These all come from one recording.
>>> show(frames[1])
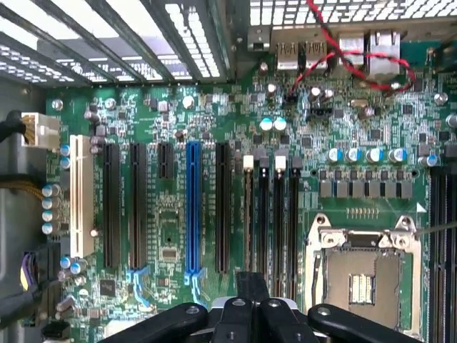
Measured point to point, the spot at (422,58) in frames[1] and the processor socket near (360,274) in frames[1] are 5.9 in apart.
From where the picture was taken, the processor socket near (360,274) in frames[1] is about 7.5 in away.
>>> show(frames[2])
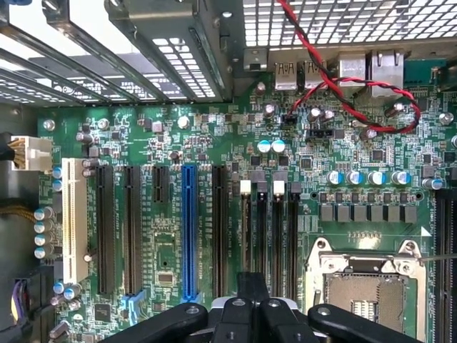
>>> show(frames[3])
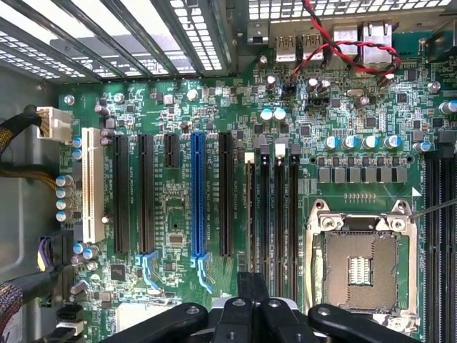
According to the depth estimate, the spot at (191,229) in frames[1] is 7.7 in from the camera.
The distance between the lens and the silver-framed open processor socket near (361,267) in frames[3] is 7.9 in.
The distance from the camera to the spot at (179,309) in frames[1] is 3.6 in.
